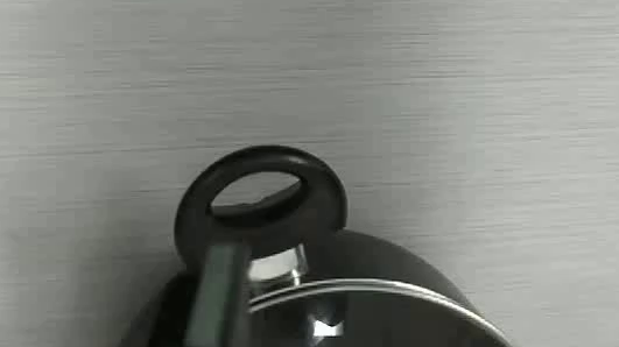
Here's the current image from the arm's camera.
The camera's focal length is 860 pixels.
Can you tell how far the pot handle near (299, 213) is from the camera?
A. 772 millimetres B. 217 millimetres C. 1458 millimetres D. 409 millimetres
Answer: D. 409 millimetres
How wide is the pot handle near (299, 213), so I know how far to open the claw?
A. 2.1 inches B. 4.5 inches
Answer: A. 2.1 inches
